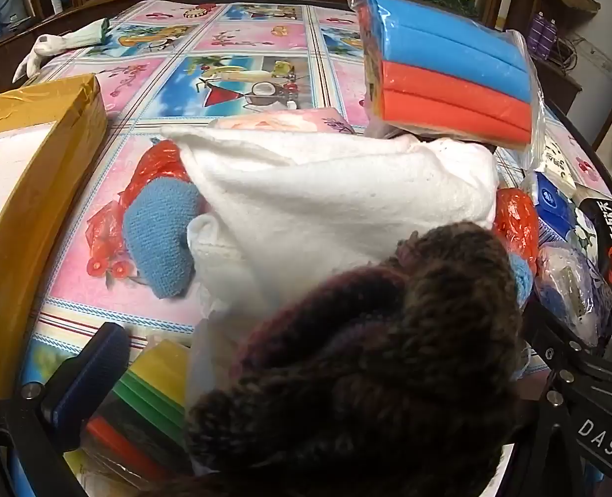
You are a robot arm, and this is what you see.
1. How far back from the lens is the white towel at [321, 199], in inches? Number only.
3.2
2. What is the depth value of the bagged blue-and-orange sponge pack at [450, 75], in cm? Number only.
9.0
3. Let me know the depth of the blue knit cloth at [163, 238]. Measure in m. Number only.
0.108
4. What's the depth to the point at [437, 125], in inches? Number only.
3.9
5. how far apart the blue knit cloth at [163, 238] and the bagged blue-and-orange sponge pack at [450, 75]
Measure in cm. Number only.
12.5
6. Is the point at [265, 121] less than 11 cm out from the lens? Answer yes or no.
no
